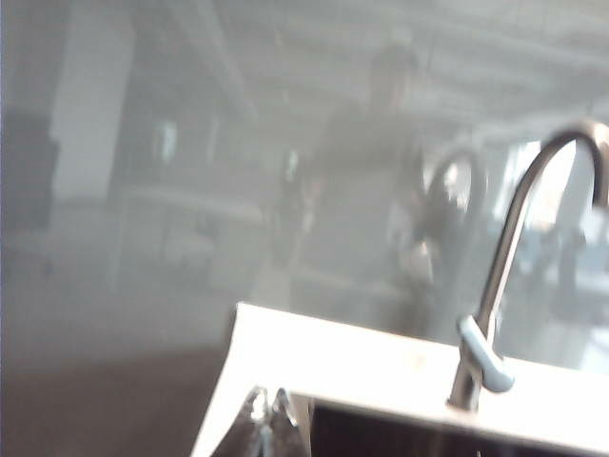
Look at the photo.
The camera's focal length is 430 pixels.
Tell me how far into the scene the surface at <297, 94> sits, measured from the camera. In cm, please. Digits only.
62.8
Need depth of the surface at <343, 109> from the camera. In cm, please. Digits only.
63.5
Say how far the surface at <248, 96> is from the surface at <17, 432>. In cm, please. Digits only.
61.0
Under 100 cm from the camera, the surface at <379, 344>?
yes
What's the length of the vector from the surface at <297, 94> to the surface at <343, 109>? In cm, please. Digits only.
7.0
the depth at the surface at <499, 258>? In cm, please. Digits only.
57.9
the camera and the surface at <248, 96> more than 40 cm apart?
yes
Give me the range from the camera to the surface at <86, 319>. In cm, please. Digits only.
63.8
